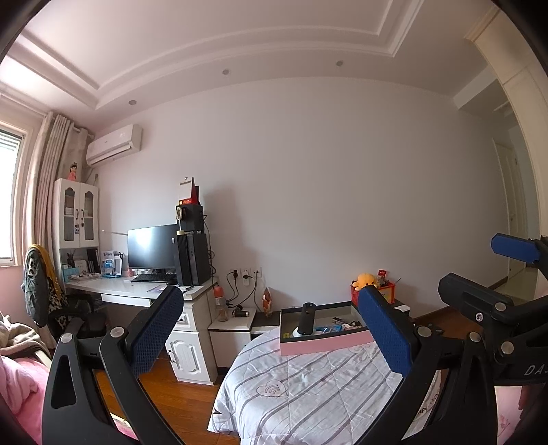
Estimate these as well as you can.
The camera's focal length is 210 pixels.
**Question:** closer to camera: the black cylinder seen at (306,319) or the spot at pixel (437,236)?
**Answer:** the black cylinder seen at (306,319)

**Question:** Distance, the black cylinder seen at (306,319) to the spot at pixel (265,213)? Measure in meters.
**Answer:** 1.17 m

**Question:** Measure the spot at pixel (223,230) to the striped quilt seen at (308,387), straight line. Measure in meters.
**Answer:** 1.45 m

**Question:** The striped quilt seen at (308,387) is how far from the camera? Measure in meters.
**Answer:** 0.35 m

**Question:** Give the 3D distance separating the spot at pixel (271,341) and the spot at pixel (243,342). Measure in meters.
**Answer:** 0.81 m

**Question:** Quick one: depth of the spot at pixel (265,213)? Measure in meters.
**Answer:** 1.67 m

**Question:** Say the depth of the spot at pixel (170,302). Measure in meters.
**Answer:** 0.09 m

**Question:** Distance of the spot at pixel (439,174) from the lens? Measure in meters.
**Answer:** 1.58 m

